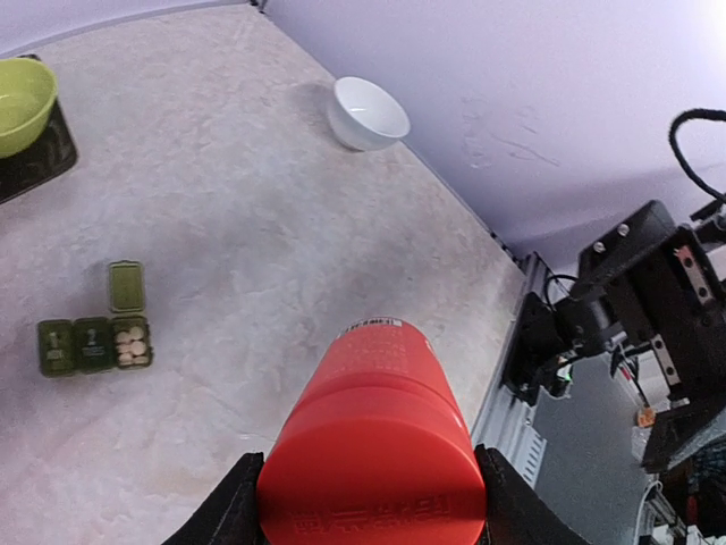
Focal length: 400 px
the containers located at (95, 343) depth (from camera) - 23.8 centimeters.
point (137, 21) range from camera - 43.1 centimeters.
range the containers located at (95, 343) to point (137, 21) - 47.4 centimeters.
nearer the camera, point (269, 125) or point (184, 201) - Point (184, 201).
